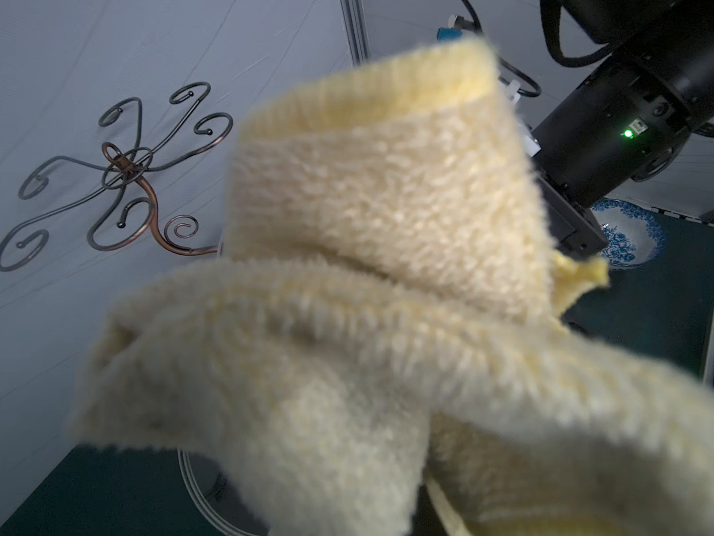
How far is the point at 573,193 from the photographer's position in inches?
5.94

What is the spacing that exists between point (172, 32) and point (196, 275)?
1.698 feet

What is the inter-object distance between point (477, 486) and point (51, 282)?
0.565 m

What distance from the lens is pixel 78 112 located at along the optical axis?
380 millimetres

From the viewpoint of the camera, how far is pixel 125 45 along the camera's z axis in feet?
1.275

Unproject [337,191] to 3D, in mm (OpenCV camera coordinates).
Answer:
(-3, -13, 52)

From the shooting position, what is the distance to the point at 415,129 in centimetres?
4.7

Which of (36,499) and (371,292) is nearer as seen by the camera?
(371,292)

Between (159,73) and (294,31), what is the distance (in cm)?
25.5

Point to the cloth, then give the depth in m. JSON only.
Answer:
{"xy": [385, 302], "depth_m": 0.050}

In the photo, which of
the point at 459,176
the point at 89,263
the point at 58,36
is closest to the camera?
the point at 459,176

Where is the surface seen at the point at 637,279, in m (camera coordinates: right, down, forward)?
(0.431, 0.017, 0.440)

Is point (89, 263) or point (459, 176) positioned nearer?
point (459, 176)

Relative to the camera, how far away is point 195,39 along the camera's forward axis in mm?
438

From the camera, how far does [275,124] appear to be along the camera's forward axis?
5.6 centimetres

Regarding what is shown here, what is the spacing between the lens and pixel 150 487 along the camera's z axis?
0.467 m

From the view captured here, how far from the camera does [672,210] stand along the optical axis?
1.661 feet

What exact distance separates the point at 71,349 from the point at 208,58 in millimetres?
461
